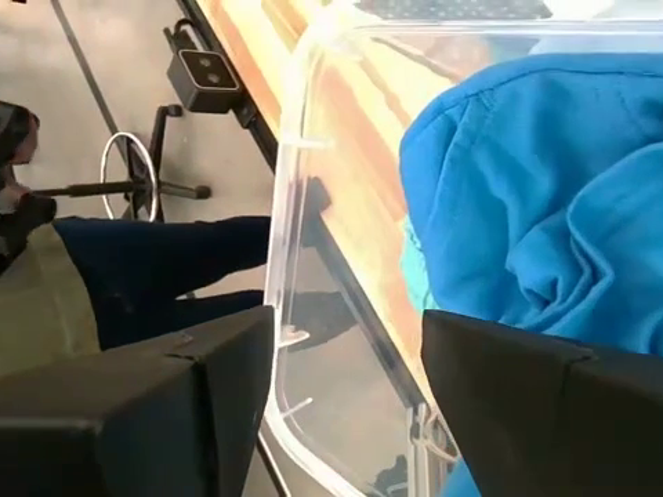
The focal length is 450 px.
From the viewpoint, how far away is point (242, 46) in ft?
1.27

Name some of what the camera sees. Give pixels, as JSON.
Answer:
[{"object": "clear bin", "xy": [292, 207]}, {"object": "turquoise cloth", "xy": [583, 207]}]

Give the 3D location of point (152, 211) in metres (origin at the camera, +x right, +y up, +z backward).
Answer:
(-0.780, 0.159, -1.913)

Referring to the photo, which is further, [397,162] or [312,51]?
[397,162]

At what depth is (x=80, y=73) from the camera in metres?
2.36

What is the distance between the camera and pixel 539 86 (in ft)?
0.42

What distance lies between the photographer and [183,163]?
6.274ft

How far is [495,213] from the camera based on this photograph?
154 millimetres

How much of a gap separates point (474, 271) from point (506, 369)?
3.50 inches

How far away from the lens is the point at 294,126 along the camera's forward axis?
17.3 centimetres

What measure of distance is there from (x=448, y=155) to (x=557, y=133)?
0.110ft

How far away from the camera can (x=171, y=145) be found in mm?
1943

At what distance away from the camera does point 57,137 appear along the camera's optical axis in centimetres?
266.9

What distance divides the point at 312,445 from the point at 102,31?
2529mm

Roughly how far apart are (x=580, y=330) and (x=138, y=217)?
2.11 metres

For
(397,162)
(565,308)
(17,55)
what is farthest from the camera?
(17,55)

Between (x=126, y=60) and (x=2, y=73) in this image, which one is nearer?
(x=126, y=60)

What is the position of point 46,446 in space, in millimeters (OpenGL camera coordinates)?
(-24, -16, -35)
